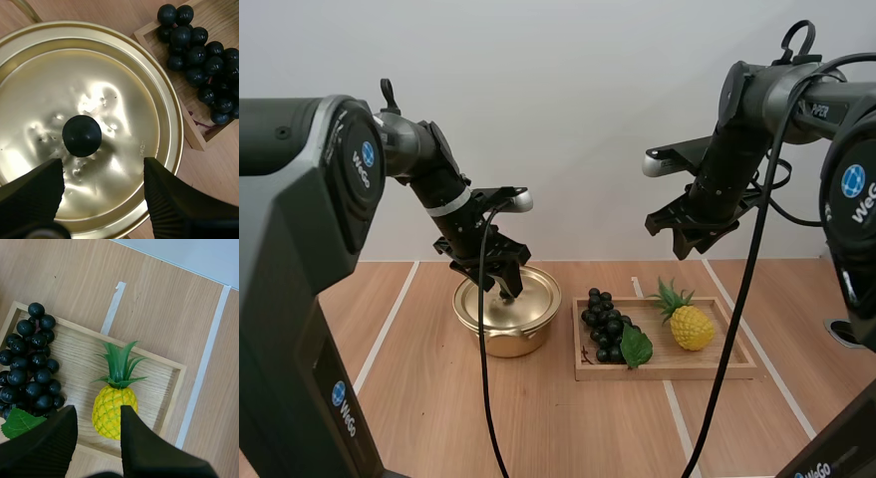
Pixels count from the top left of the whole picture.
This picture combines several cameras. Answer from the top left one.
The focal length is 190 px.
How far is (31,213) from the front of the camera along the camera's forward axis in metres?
0.086

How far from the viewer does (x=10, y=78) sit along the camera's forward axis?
0.137 metres

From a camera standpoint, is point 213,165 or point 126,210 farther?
point 213,165

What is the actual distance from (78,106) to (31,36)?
0.191ft

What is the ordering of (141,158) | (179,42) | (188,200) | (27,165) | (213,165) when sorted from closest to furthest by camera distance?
(188,200) → (27,165) → (141,158) → (179,42) → (213,165)

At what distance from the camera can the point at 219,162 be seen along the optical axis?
10.32 inches

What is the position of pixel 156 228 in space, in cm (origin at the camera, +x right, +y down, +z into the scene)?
(1.7, 5.1, 8.9)

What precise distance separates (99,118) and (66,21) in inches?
2.95

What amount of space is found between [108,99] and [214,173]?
7.80 inches

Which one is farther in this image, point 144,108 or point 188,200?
point 144,108

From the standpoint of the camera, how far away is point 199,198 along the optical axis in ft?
0.216

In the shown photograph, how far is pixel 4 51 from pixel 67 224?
0.132m

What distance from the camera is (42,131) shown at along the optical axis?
13.9 centimetres

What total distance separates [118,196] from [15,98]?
10.7 cm

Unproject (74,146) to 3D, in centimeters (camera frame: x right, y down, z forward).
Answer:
(-3.0, 1.8, 12.9)

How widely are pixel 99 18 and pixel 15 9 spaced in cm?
8.8

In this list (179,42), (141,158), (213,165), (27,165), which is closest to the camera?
(27,165)

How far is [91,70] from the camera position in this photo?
0.151m

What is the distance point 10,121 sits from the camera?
0.137 m

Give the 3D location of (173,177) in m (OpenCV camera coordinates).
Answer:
(0.024, 0.026, 0.087)

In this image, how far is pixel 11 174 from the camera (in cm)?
13.9

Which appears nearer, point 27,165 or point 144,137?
point 27,165

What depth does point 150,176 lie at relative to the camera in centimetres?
10.5
